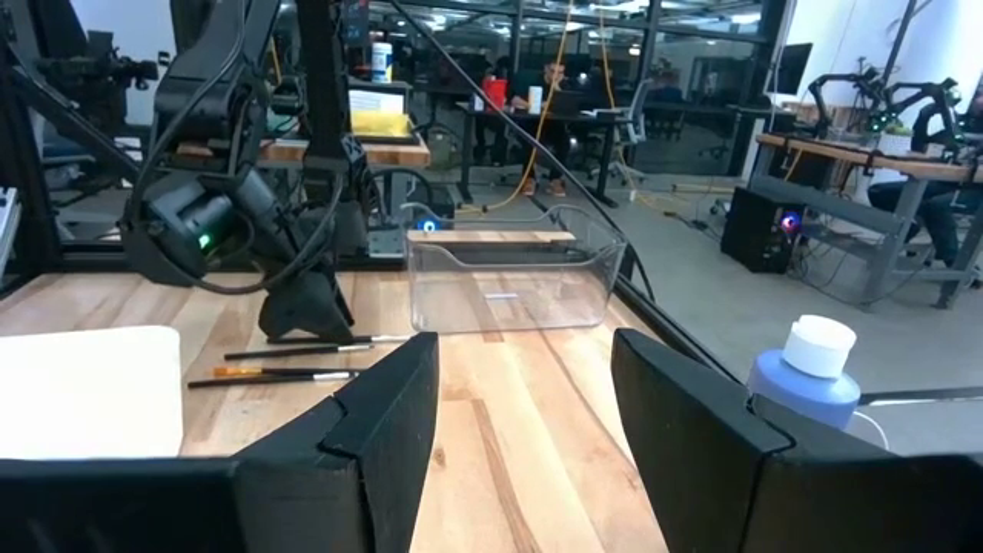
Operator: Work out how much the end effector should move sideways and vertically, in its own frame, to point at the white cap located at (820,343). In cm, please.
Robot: Right by 15.2 centimetres and down by 6.2 centimetres
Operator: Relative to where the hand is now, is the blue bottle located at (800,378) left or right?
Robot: Right
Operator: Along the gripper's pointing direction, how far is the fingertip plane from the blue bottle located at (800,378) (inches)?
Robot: 4.8 inches
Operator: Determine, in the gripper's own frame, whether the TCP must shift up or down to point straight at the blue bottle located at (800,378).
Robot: Down
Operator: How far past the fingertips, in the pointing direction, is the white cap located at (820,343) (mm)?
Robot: 120 millimetres
